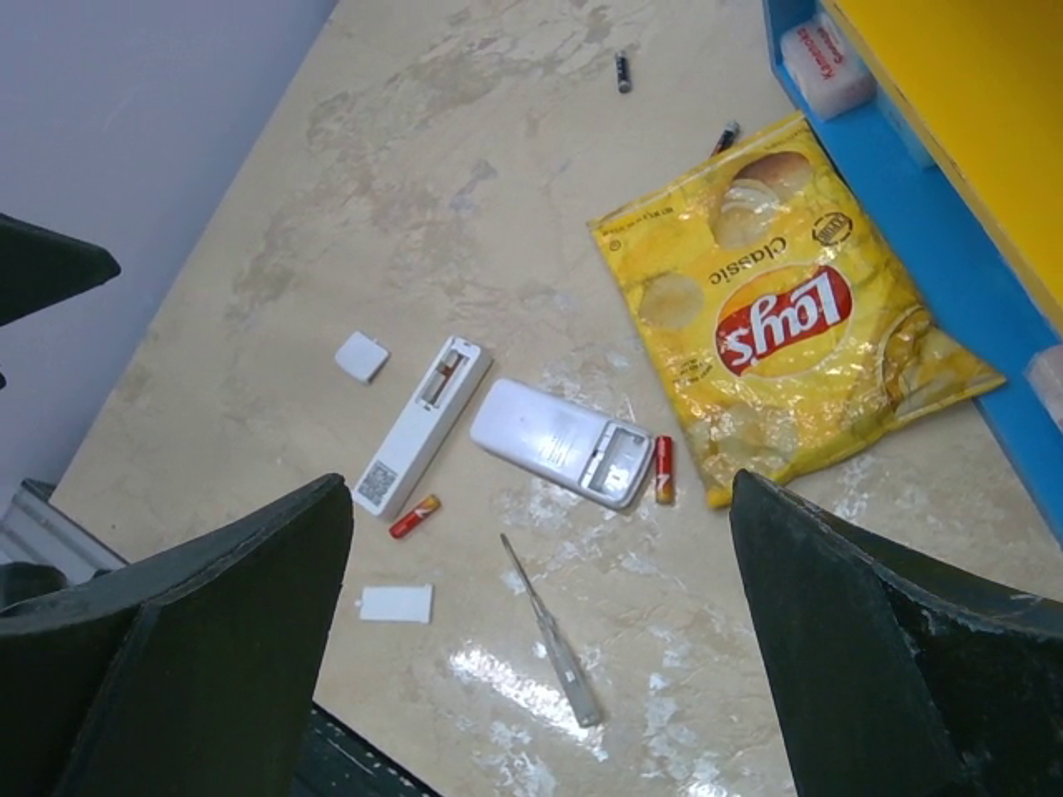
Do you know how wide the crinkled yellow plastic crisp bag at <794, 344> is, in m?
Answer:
approx. 0.157 m
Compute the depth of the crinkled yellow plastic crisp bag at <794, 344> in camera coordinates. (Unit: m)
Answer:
approx. 0.397 m
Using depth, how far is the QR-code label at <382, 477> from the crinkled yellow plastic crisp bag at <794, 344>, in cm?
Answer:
approx. 30.4 cm
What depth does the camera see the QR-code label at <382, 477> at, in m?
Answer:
approx. 0.492 m
